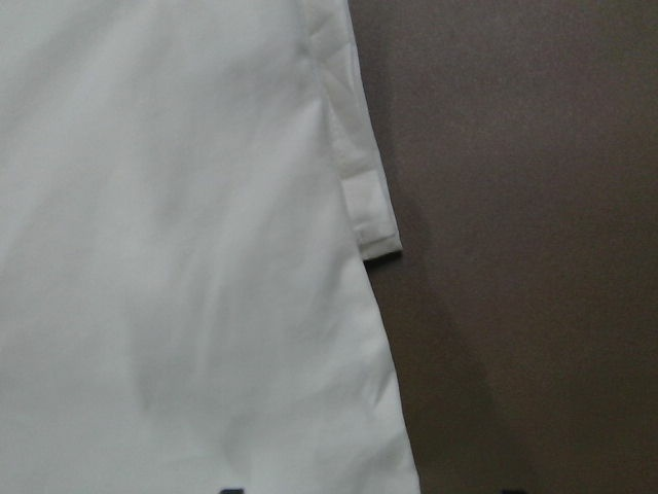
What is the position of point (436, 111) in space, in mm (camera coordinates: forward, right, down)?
(175, 39, -49)

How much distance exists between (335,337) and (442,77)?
0.338 feet

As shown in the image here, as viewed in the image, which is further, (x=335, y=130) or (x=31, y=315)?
(x=31, y=315)

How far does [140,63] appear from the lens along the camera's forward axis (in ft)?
0.659

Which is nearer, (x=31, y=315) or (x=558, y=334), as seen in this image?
(x=558, y=334)

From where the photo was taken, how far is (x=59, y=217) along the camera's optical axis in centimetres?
20.5

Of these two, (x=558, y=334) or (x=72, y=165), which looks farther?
(x=72, y=165)

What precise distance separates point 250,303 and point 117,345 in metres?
0.060

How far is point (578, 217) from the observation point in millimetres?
161

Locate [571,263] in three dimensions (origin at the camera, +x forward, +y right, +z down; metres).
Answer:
(0.161, 0.081, 0.006)

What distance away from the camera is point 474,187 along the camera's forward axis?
0.170 metres

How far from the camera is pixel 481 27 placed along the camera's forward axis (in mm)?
173

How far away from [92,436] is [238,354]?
0.073m

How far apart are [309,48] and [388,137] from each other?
4.6 centimetres

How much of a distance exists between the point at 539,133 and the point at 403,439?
0.117 metres

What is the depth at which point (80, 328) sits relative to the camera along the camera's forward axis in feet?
0.647

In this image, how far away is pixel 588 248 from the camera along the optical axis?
16.0 cm

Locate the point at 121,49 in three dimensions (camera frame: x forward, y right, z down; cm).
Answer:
(20.4, -9.0, -8.4)

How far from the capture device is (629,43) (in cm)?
16.0

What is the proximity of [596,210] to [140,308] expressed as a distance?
172 mm

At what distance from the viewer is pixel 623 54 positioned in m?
0.161
